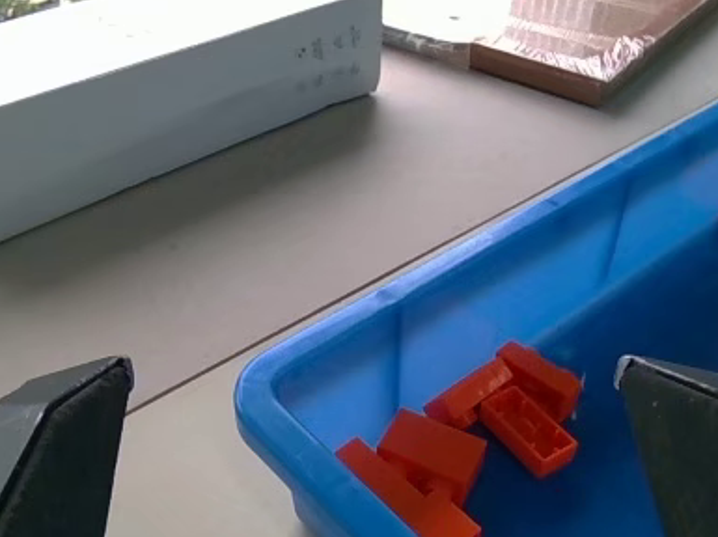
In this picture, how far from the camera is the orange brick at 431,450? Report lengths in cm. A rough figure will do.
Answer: About 22 centimeters from the camera.
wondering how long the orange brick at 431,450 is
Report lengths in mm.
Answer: It comes to about 29 millimeters.
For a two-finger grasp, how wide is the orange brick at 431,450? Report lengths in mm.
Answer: Close to 20 millimeters.
